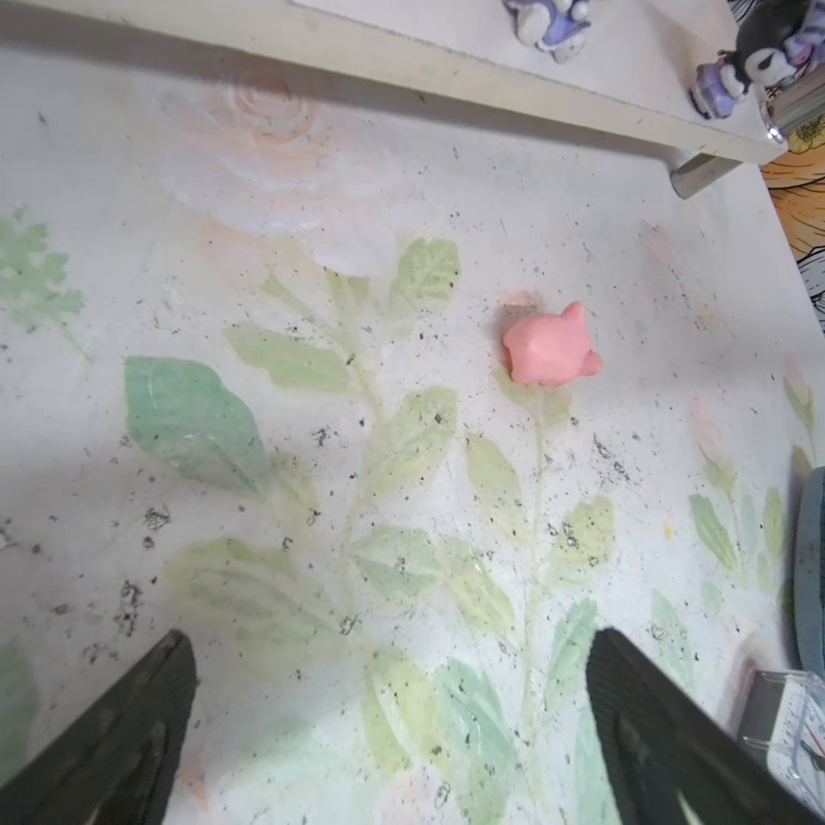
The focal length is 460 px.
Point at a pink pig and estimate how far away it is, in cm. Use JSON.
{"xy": [546, 342], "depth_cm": 20.2}
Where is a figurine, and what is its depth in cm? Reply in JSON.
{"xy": [790, 32], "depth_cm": 21.1}
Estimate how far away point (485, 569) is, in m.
0.184
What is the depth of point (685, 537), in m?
0.260
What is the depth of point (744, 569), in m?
0.284
